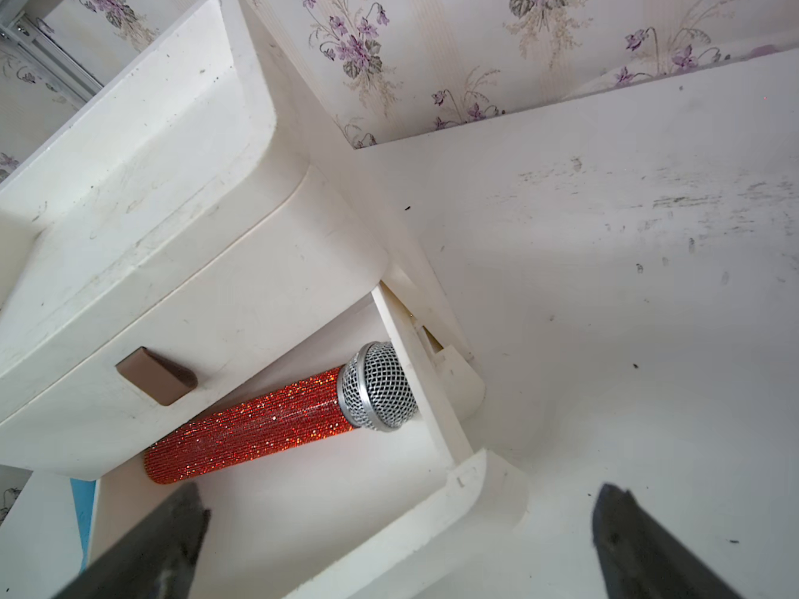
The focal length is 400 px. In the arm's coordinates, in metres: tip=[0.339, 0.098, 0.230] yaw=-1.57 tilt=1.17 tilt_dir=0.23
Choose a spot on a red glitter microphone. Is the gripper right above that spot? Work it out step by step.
Red glitter microphone: pixel (361, 394)
Spot straight below the gripper: (563, 572)
Error right in the picture ≈ -0.072 m
Error up in the picture ≈ 0.075 m
Picture right, in the arm's axes = (cos(yaw), sin(yaw)) = (cos(-1.57), sin(-1.57)) = (0.001, -1.000)
Picture up, in the arm's axes = (-sin(yaw), cos(yaw)) = (1.000, 0.001)
Move = error right × picture right + error up × picture up = -0.072 × (0.001, -1.000) + 0.075 × (1.000, 0.001) = (0.075, 0.072) m
Target = tip + move = (0.339, 0.098) + (0.075, 0.072) = (0.414, 0.170) m
Length of the move = √(0.075² + 0.072²) = 0.104 m
Lined up (within 0.02 m)? 0.104 ≥ 0.02, so no
